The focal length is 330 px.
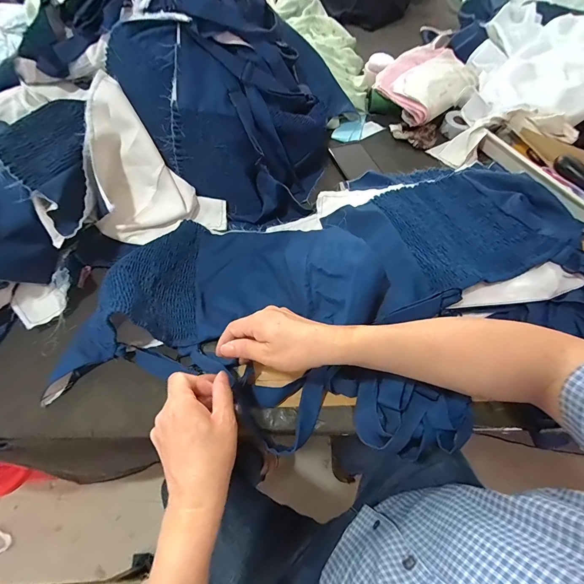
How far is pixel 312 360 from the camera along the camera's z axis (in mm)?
325

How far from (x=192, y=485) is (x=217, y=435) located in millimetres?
43

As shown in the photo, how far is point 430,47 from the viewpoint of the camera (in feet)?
2.67

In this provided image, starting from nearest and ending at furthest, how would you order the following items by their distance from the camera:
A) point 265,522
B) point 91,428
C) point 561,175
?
1. point 91,428
2. point 265,522
3. point 561,175

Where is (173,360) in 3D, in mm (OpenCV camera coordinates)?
(-155, 89, 424)

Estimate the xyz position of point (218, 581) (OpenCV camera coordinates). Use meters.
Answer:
(-0.099, 0.389, 0.438)

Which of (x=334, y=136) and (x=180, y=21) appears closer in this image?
(x=180, y=21)

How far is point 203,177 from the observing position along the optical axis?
531 mm

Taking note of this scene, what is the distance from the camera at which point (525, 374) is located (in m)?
0.30

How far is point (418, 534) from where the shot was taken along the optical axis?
1.030 feet

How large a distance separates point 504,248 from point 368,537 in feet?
1.31

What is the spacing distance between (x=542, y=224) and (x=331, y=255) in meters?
0.31

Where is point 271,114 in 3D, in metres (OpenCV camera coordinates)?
(-0.033, -0.287, 0.529)

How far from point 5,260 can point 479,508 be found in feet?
1.97

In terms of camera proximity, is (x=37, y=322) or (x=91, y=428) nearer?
(x=91, y=428)

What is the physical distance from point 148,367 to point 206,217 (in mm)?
259

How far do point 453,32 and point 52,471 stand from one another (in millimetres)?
1643

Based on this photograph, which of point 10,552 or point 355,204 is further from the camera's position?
point 10,552

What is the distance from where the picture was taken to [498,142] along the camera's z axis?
2.138 feet

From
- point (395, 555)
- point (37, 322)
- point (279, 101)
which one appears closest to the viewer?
point (395, 555)

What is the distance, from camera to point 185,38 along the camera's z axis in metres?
0.46

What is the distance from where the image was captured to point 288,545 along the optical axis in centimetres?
45.9

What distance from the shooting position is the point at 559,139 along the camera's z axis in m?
0.67
